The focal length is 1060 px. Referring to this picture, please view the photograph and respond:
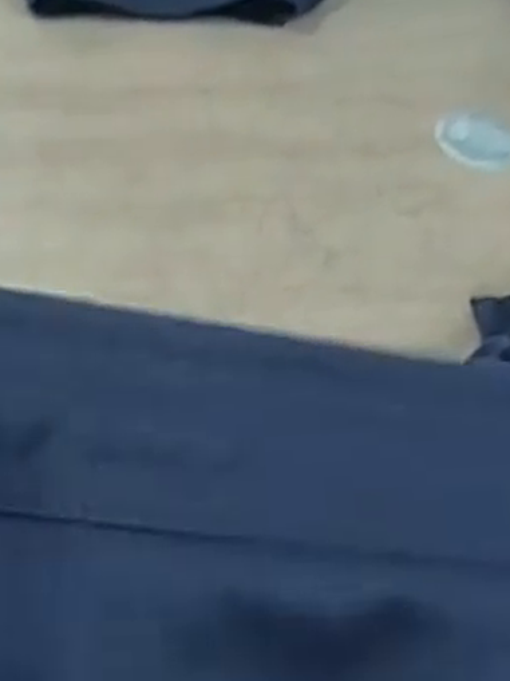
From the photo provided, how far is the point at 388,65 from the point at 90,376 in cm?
72.9

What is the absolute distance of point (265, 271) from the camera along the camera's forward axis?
673 millimetres

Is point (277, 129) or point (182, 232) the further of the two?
point (277, 129)

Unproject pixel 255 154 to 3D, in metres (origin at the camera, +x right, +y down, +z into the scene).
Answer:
(0.000, -0.132, 0.748)

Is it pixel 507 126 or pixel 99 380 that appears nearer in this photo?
pixel 99 380

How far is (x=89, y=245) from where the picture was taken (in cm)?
66.6

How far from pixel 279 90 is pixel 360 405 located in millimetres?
654

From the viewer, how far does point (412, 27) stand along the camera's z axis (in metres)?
0.899

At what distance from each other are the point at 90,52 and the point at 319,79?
0.180m

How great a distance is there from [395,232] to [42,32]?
0.329 metres

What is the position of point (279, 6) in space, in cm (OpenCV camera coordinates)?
(2.0, -27.3, 85.6)

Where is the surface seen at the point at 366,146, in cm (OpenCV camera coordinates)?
(8.1, -14.2, 78.0)

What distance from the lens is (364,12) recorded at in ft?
2.981

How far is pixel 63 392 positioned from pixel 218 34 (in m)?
0.725

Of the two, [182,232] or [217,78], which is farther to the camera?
[217,78]

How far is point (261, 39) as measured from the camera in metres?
0.852

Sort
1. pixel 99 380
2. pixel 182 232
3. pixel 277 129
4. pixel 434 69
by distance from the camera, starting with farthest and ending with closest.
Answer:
pixel 434 69
pixel 277 129
pixel 182 232
pixel 99 380

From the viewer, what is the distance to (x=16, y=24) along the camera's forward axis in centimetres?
82.2

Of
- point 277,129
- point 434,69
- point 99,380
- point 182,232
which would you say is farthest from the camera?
point 434,69

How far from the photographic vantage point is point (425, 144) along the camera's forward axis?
79.3 cm

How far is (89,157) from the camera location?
72.2cm

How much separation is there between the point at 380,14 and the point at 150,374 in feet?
2.607

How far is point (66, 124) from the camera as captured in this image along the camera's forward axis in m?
0.742
